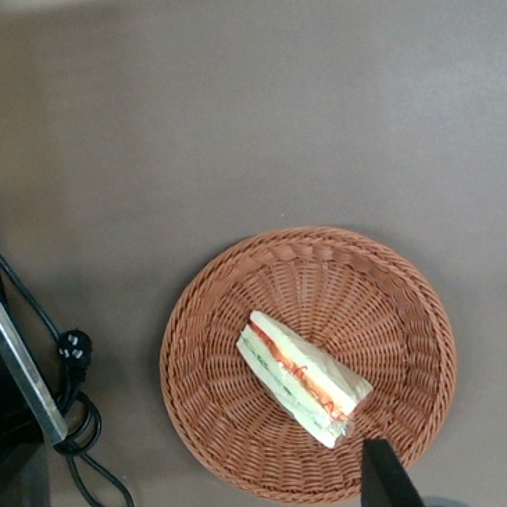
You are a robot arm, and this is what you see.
| the reddish-brown wicker basket @ x=346, y=292 breadth | 29.0 centimeters. |
